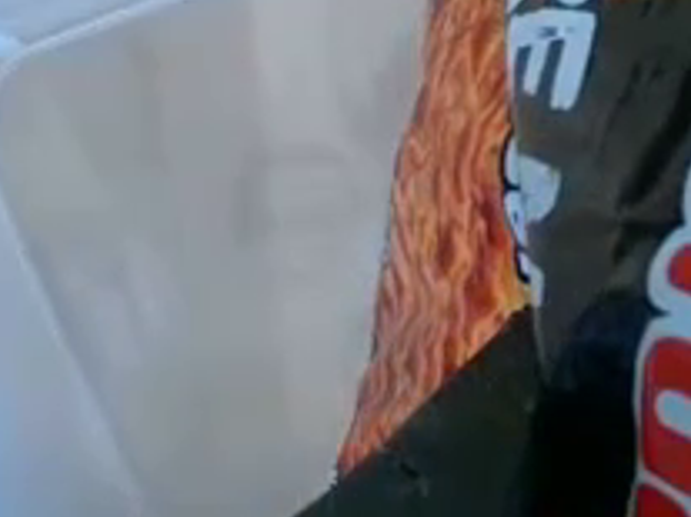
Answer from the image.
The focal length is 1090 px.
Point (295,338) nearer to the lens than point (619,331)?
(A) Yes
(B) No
(B) No
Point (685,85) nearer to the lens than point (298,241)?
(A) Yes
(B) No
(A) Yes
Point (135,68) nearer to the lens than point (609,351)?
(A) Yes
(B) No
(B) No
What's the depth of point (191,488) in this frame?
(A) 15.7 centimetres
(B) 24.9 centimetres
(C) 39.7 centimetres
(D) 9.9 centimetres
(B) 24.9 centimetres
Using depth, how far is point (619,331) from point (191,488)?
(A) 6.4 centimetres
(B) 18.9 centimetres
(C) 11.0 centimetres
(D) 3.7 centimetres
(B) 18.9 centimetres
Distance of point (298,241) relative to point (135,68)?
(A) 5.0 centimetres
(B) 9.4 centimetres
(A) 5.0 centimetres
